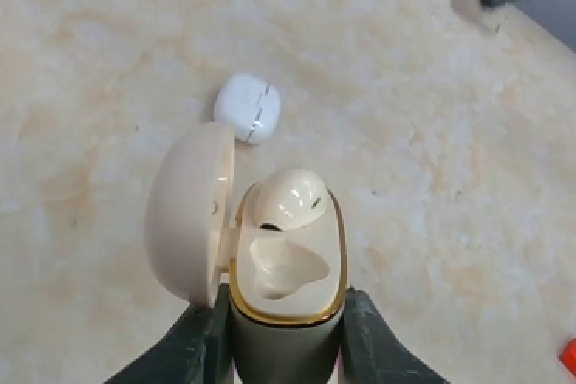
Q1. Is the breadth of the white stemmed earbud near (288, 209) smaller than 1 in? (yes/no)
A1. yes

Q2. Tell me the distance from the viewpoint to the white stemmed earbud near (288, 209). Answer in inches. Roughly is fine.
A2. 5 in

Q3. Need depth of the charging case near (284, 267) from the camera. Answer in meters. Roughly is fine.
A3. 0.13 m

